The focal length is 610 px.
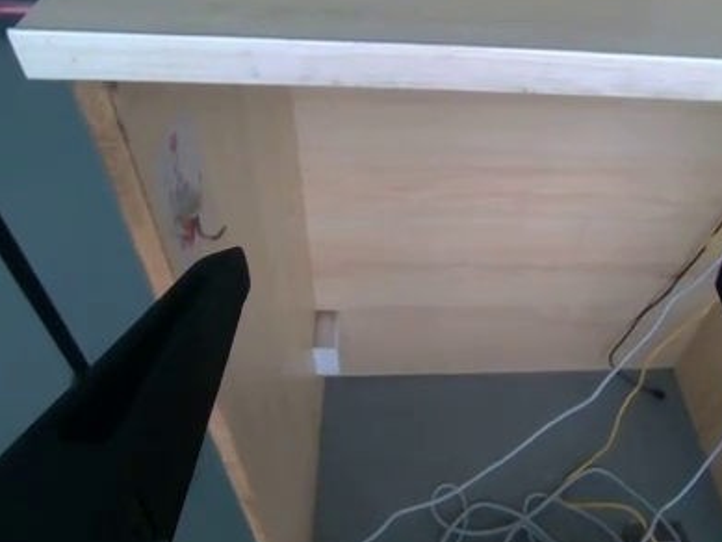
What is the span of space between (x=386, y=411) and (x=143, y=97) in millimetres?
969

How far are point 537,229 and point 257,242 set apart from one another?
1.769 feet

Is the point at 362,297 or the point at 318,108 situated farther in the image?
the point at 362,297

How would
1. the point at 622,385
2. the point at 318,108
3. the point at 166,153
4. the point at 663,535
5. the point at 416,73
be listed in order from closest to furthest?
the point at 416,73 < the point at 166,153 < the point at 318,108 < the point at 663,535 < the point at 622,385

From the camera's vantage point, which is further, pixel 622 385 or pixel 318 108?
pixel 622 385

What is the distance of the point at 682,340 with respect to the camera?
1.174 m

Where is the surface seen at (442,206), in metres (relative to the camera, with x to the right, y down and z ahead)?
(0.126, -0.093, 0.940)

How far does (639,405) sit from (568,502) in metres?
0.263

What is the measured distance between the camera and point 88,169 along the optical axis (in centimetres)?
160.5

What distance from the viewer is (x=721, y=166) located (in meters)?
0.879

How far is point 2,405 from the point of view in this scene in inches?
48.06

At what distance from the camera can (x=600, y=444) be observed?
1.141m

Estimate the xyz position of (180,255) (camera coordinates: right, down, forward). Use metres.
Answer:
(-0.098, -0.007, 0.363)

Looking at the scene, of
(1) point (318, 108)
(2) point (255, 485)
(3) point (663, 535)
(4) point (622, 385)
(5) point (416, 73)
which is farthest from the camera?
(4) point (622, 385)

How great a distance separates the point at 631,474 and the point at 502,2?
3.545ft

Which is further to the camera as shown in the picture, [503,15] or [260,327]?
[260,327]

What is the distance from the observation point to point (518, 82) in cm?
22.7

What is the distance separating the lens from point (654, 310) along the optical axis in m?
1.114

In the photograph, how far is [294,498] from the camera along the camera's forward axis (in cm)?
82.9

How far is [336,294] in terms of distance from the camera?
107.6 centimetres

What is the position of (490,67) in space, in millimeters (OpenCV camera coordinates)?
(47, -73, 224)

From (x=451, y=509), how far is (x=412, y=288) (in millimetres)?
397

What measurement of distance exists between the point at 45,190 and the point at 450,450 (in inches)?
43.61
